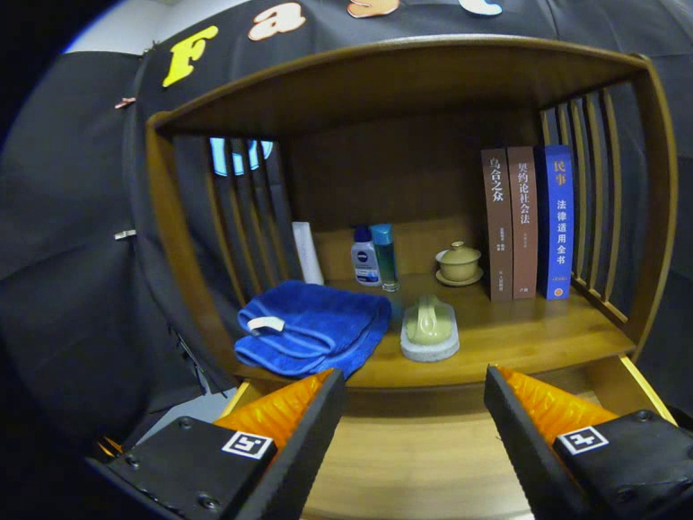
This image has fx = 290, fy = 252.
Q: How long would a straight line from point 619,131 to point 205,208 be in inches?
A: About 58.5 inches
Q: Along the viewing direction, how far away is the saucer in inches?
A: About 19.1 inches
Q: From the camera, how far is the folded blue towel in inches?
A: About 13.9 inches
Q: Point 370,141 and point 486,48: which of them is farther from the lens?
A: Point 370,141
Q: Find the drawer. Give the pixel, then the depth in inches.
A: 417,459, 11.2 inches
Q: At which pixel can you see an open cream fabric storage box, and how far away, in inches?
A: I don't see any open cream fabric storage box in this image.
